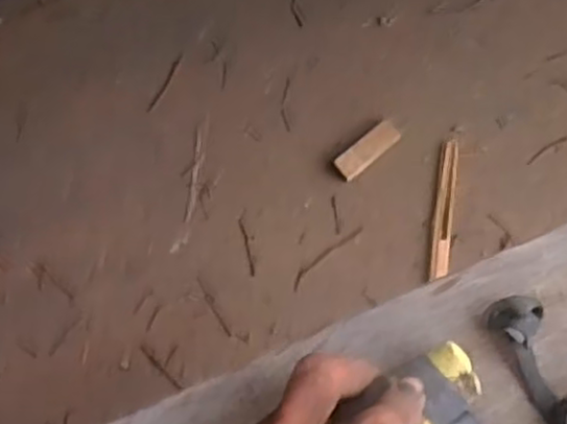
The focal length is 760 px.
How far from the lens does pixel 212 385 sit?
1.312 feet

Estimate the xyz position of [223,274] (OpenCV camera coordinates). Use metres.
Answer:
(-0.091, 0.096, 1.219)

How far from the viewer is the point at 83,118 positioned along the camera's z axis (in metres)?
1.262

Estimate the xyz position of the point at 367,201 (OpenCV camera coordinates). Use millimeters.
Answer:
(133, -18, 1202)

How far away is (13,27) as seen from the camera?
50.76 inches

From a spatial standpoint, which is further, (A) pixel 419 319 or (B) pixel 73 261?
(B) pixel 73 261

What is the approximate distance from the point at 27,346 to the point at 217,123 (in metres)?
0.443

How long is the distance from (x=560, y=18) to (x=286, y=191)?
1.716 ft

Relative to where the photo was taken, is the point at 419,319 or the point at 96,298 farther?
the point at 96,298

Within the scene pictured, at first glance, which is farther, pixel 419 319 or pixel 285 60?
pixel 285 60

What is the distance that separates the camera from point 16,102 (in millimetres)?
1269

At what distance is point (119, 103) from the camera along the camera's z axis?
1256 millimetres

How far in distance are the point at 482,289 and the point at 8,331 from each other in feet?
3.296

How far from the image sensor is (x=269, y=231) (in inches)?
47.84

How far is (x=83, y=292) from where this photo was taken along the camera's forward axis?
1.239 m

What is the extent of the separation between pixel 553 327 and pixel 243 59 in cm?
93.7

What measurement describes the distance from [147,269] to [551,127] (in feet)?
2.204

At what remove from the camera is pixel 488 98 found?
1167 millimetres

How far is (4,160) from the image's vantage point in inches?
49.49

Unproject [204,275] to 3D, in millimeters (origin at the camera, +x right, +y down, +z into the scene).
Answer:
(-121, 97, 1221)

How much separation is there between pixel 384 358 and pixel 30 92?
1.035 m
